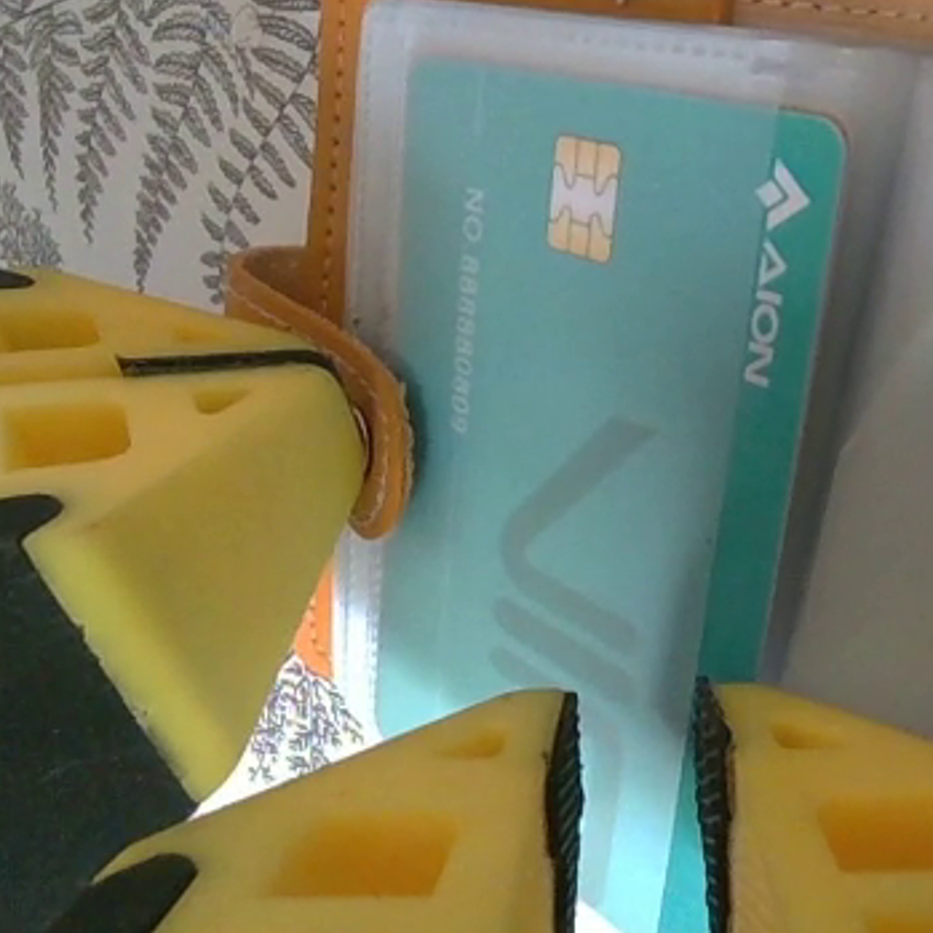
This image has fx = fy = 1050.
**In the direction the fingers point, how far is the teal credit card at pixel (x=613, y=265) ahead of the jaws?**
22 millimeters

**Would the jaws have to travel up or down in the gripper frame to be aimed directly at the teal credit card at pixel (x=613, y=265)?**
Up

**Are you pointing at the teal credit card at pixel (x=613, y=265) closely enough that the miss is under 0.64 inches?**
No

